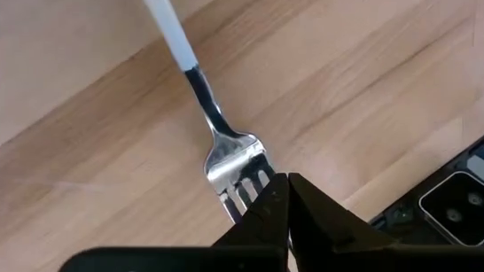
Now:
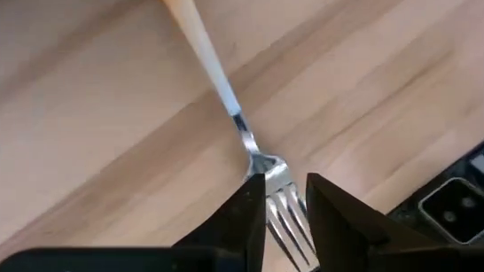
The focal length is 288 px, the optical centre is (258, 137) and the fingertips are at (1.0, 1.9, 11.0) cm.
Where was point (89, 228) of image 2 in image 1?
[0, 220]
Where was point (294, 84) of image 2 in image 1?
[275, 40]
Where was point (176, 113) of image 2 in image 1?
[110, 69]
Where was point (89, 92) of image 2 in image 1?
out of view
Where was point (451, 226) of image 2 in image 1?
[455, 226]
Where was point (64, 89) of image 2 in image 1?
out of view
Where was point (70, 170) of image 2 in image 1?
out of view
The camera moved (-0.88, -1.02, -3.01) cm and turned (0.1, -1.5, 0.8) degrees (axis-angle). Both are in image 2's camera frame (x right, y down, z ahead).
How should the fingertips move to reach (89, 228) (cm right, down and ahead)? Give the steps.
In image 1: (0, 220)
Lens distortion: small
Corrected for the turn = (0, 220) rotated by (-0.1, 1.5, -0.8) degrees = (14, 222)
Parallax in x = 14 - 89 = -75 px
Pixels from centre = 14 - 258 = -244 px
Depth = (focal length · move right - pixels from centre · move ahead) / parallax = (288 · (-0.88) - (-244) · (-3.01)) / (-75) = (-253.44 - 734.44) / (-75) = -987.88 / (-75) = 13.2 cm
Right of the camera ≈ -7.9 cm
Down from the camera ≈ 4.2 cm
From the fingertips = (right, down, depth) - fingertips = (-7.9, 4.2, 13.2) - (1.0, 1.9, 11.0) = (-8.9, 2.3, 2.2) cm
Would the fingertips close on that exact spot? no
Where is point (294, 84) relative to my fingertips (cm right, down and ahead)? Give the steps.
In image 1: (275, 40)
Lens distortion: small
Corrected for the turn = (275, 40) rotated by (-0.1, 1.5, -0.8) degrees = (281, 40)
Parallax in y = 40 - 84 = -44 px
Pixels from centre = 40 - 137 = -97 px
Depth = (focal length · move down - pixels from centre · move ahead) / parallax = (288 · (-1.02) - (-97) · (-3.01)) / (-44) = (-293.76 - 291.97) / (-44) = -585.73 / (-44) = 13.3 cm
Right of the camera = (x - centre x) · depth / focal length = (294 - 258) · 13.3 / 288 = 1.7 cm
Down from the camera = (y - centre y) · depth / focal length = (84 - 137) · 13.3 / 288 = -2.4 cm
From the fingertips = (right, down, depth) - fingertips = (1.7, -2.4, 13.3) - (1.0, 1.9, 11.0) = (0.7, -4.3, 2.3) cm
Would the fingertips close on that exact spot? no
